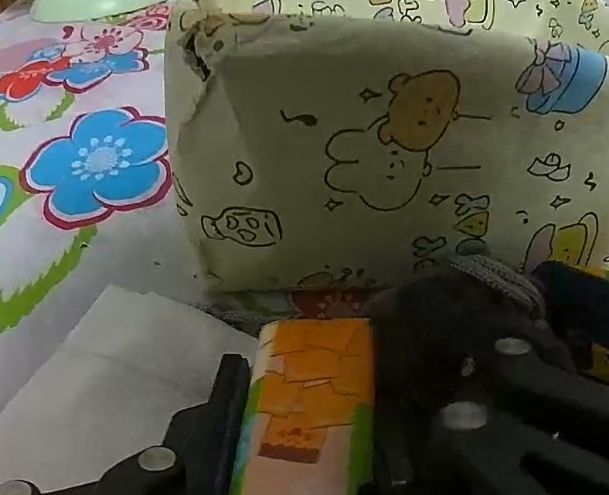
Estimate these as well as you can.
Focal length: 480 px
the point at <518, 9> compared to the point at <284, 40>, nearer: The point at <284, 40>.
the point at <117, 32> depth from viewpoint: 34.3 centimeters.
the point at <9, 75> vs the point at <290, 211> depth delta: 16.3 centimeters.
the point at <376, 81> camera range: 10.4 centimeters.
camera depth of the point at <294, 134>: 11.2 centimeters.
